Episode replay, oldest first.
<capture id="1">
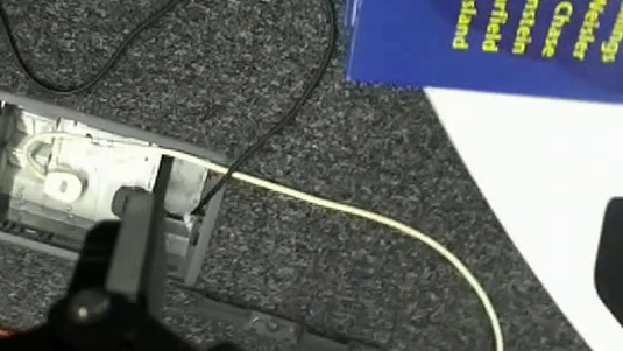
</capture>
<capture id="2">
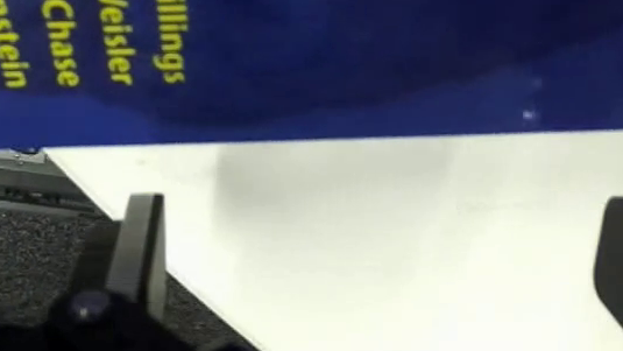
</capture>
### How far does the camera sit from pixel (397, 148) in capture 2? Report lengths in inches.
Around 7.1 inches.

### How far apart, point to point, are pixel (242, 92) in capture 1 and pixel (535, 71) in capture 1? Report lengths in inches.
Around 31.1 inches.

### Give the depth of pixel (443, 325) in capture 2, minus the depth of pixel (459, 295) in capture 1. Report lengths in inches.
-35.9 inches.

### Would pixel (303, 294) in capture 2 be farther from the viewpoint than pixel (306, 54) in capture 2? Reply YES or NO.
YES.

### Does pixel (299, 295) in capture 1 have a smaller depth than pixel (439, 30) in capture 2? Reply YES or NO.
NO.

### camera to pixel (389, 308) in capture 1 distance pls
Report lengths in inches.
Around 44.2 inches.

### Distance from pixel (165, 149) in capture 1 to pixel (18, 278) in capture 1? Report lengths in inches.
Around 11.3 inches.

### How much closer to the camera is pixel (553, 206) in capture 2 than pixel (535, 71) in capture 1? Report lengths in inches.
1.7 inches.

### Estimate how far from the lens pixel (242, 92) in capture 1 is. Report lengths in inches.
Around 39.7 inches.

